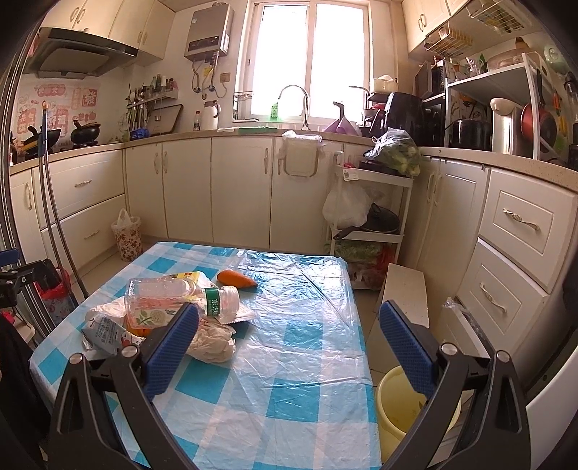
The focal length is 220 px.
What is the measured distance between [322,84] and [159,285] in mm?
1821

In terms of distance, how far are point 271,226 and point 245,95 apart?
3.843 feet

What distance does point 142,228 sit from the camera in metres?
1.40

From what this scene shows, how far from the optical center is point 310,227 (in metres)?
1.25

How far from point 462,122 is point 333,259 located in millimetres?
968

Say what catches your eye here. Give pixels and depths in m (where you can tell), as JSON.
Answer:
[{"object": "blue-checked table", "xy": [289, 398], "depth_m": 0.208}, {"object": "white shelf cart", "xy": [389, 236], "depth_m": 0.985}, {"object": "milk carton", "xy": [103, 330]}, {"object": "low stool", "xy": [404, 293], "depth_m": 0.690}, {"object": "yellow bucket", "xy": [401, 409], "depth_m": 0.438}, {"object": "crushed clear bottle", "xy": [169, 298]}]

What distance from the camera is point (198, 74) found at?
1366mm

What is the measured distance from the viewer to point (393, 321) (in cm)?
9.4

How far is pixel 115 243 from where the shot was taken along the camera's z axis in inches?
49.27

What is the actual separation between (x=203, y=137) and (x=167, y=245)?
87.0cm

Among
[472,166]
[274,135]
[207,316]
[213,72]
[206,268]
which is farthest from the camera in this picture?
[213,72]

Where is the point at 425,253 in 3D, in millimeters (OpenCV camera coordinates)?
(603, 47, 850)

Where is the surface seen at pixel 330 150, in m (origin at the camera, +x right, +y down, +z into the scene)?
(0.216, -0.480, 1.081)

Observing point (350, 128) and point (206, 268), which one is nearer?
point (206, 268)

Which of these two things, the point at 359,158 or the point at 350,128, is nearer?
the point at 359,158

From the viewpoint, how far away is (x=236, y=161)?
1.17 metres

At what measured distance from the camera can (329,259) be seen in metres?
0.52

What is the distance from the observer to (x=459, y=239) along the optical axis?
0.61 m
